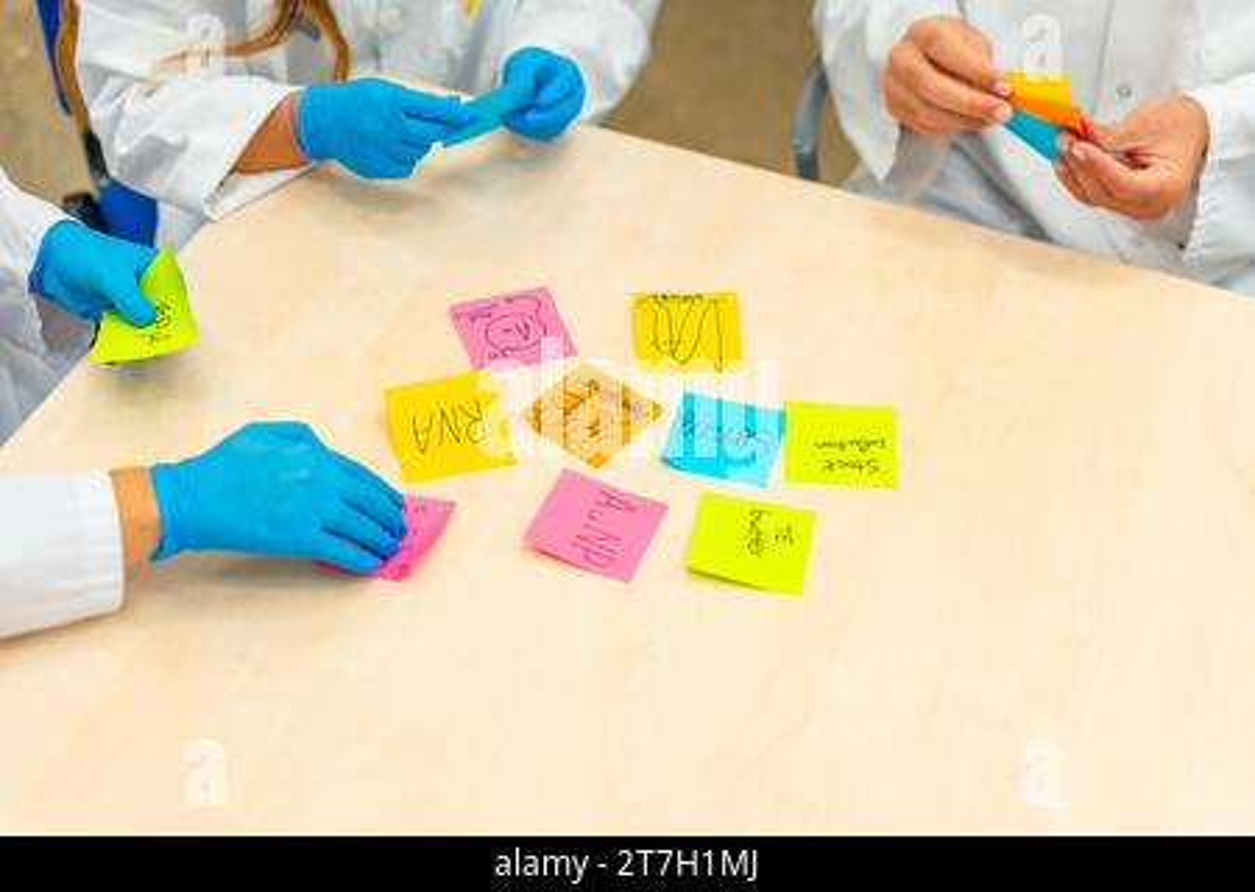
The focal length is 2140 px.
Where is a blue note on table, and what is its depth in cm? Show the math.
Pixel: (723, 439)
Edge pixels: (670, 433), (779, 447)
Size in pixels = √((779 - 670)² + (447 - 433)²) = 110 px
True size ≈ 7.6 cm
Distance from the camera = focal length · true size / size in pixels = 2140 · 7.6 / 110 = 147.9 cm
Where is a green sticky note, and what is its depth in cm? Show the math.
Pixel: (751, 542)
Edge pixels: (693, 531), (810, 556)
Size in pixels = √((810 - 693)² + (556 - 531)²) = 120 px
True size ≈ 7.9 cm
Distance from the camera = focal length · true size / size in pixels = 2140 · 7.9 / 120 = 140.9 cm
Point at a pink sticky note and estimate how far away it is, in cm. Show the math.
Pixel: (595, 525)
Edge pixels: (536, 517), (651, 536)
Size in pixels = √((651 - 536)² + (536 - 517)²) = 117 px
True size ≈ 7.7 cm
Distance from the camera = focal length · true size / size in pixels = 2140 · 7.7 / 117 = 140.8 cm
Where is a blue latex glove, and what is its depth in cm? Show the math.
Pixel: (280, 503)
Edge pixels: (154, 489), (402, 514)
Size in pixels = √((402 - 154)² + (514 - 489)²) = 249 px
True size ≈ 15.9 cm
Distance from the camera = focal length · true size / size in pixels = 2140 · 15.9 / 249 = 136.7 cm
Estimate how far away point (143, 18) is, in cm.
172.5
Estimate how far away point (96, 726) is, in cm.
129.8
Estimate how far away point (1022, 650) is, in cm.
136.2
